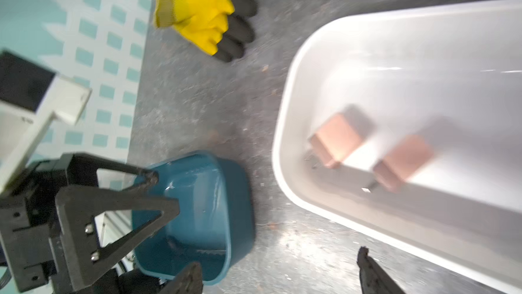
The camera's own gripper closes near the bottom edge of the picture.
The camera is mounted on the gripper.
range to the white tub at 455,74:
18.6 centimetres
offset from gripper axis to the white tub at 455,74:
16.4 centimetres right, 7.6 centimetres up
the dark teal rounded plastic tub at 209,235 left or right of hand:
Left
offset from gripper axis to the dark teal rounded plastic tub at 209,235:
12.6 centimetres left, 17.2 centimetres down
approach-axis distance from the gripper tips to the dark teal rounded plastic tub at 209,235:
20.0 centimetres
